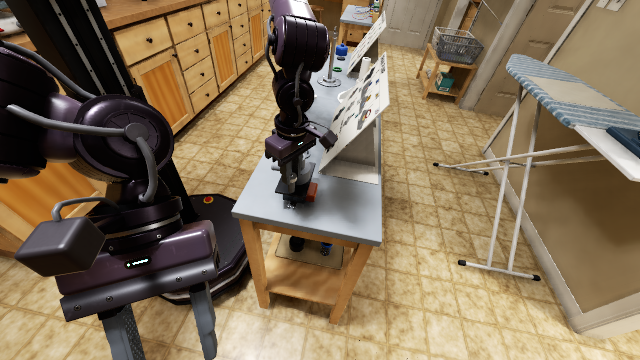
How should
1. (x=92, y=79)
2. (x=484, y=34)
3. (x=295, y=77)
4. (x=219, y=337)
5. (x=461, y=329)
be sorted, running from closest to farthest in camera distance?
(x=295, y=77), (x=92, y=79), (x=219, y=337), (x=461, y=329), (x=484, y=34)

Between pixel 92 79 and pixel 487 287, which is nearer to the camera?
pixel 92 79

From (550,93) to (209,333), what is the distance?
1.577 meters

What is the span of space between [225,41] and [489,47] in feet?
8.921

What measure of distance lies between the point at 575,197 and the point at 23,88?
202.1cm

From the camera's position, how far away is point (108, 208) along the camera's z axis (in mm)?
189

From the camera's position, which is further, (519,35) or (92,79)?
(519,35)

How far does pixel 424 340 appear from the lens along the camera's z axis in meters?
1.138

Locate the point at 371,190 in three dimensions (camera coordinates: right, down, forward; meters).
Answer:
(0.157, 0.032, 0.740)

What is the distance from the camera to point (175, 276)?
0.211 m

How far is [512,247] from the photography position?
1414 mm

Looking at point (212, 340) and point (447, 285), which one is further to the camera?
point (447, 285)

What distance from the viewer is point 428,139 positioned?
239.0 cm

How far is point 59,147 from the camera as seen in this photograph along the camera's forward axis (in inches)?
6.51

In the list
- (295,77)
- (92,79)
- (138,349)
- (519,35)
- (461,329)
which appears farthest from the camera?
(519,35)

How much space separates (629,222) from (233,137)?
2452mm

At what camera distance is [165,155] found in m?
0.211

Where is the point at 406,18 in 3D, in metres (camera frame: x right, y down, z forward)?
(1.551, -2.896, 4.350)

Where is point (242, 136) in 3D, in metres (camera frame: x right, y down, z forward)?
(-0.686, -0.385, 2.146)

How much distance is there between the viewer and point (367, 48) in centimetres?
126.3

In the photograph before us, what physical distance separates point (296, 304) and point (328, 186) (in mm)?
768

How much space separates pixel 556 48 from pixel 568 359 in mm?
1877

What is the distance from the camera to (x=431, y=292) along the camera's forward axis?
1.304m
